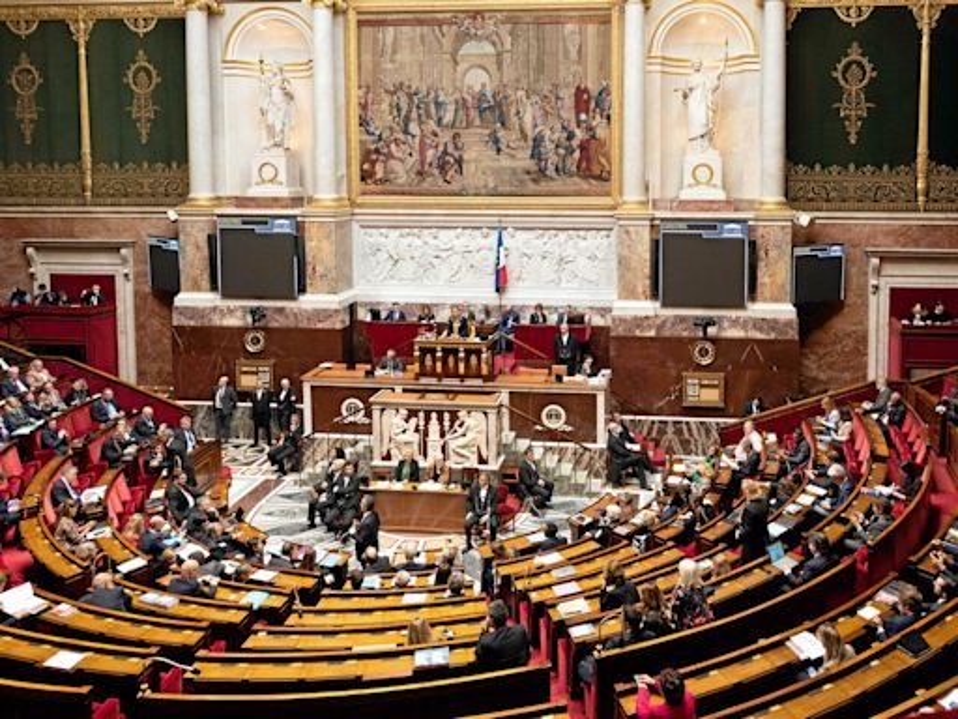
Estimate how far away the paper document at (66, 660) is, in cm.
1072.3
